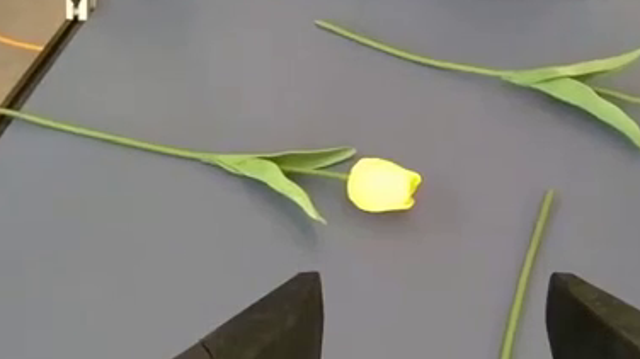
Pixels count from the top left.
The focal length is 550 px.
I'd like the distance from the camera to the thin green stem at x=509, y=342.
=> 28.9 cm.
